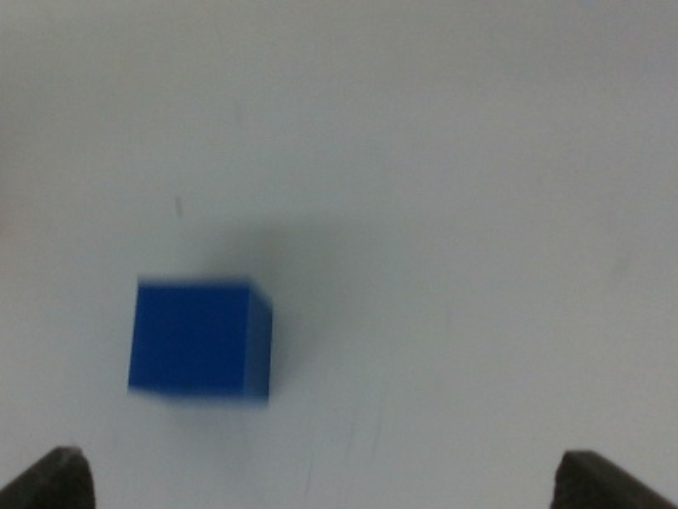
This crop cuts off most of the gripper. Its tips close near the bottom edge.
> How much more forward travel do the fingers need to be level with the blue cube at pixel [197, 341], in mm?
183 mm
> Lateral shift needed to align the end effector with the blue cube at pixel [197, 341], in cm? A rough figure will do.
4 cm left
